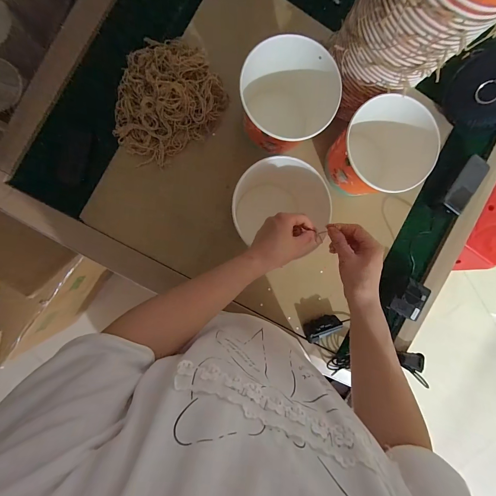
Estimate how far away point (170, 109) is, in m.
0.45
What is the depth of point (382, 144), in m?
0.43
